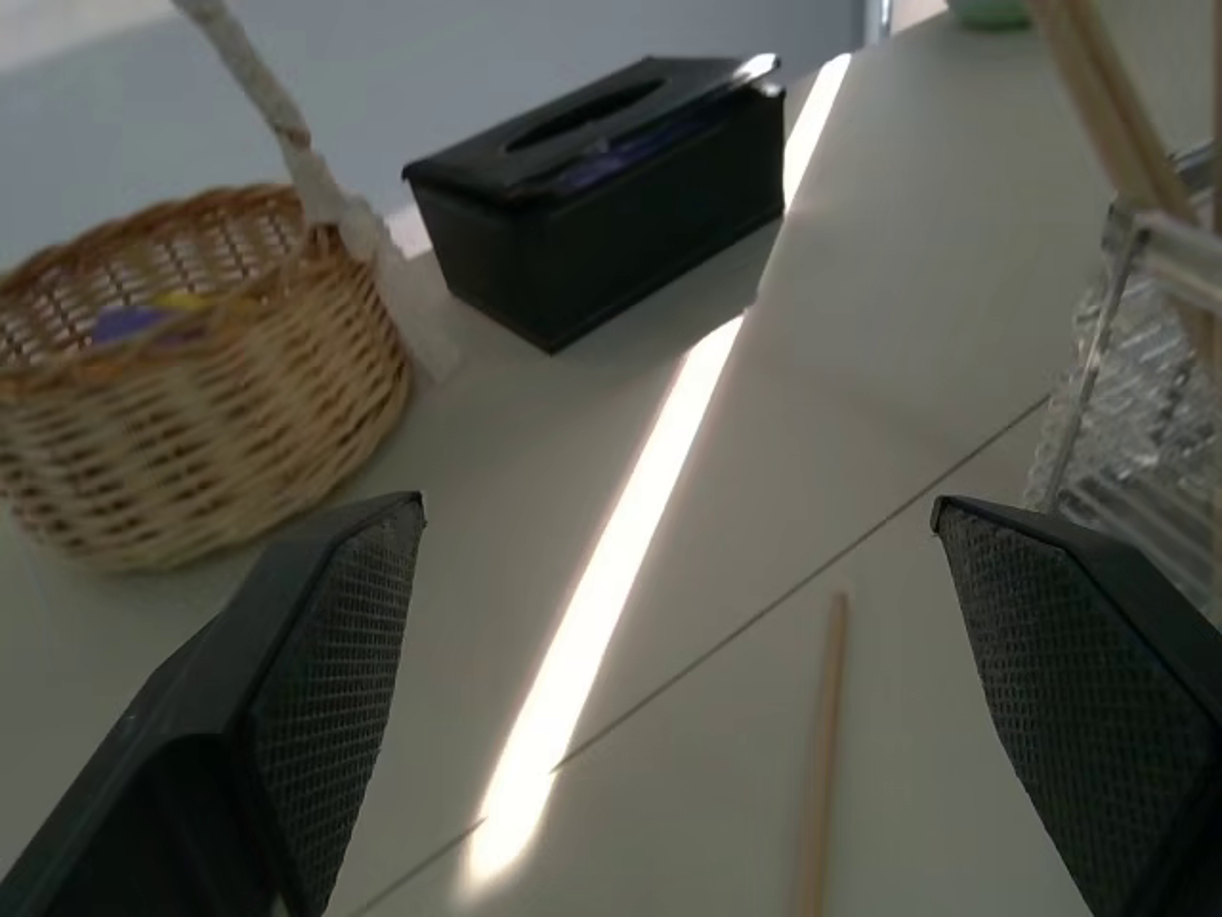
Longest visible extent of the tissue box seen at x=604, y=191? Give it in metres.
Approximately 0.230 m
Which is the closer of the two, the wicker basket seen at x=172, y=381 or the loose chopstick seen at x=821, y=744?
The loose chopstick
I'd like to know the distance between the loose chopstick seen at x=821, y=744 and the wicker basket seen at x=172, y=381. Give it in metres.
Approximately 0.282 m
